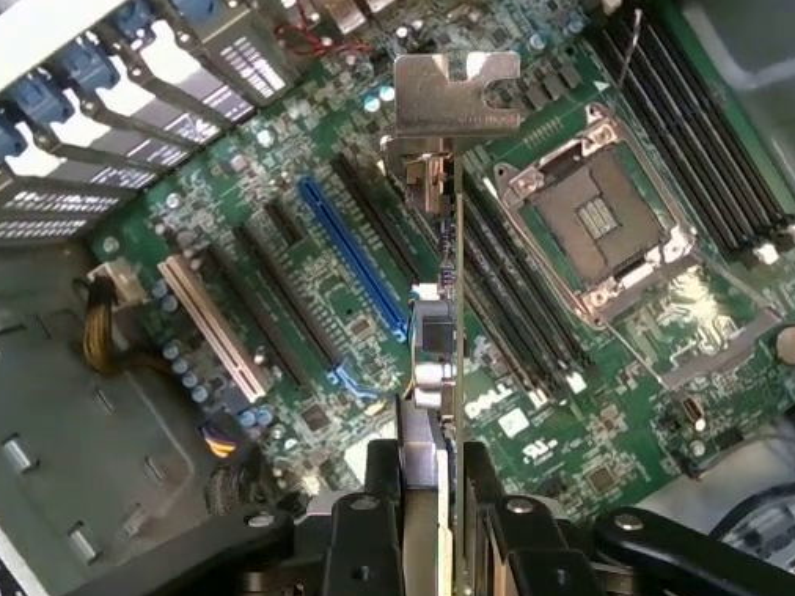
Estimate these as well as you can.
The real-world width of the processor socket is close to 76 mm.
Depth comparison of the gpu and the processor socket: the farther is the processor socket.
